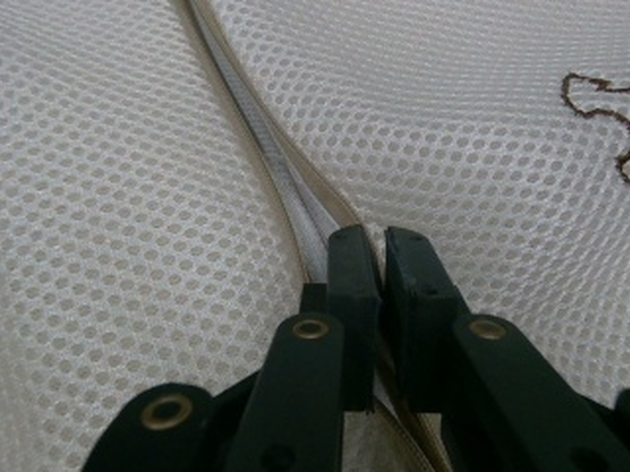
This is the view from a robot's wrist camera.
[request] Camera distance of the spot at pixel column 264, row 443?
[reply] That's 5.0 centimetres.
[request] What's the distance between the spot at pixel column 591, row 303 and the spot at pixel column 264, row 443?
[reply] Somewhere around 8.4 centimetres.
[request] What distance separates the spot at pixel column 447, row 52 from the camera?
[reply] It's roughly 14.5 centimetres from the lens.
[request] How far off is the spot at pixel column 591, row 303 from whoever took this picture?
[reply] 9.5 centimetres, roughly.
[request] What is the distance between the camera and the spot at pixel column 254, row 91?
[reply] It's roughly 11.8 centimetres from the lens.
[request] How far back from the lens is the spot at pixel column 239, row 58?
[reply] The camera is 12.1 centimetres from the spot at pixel column 239, row 58.
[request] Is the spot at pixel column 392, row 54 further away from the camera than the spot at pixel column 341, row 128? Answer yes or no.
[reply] Yes.
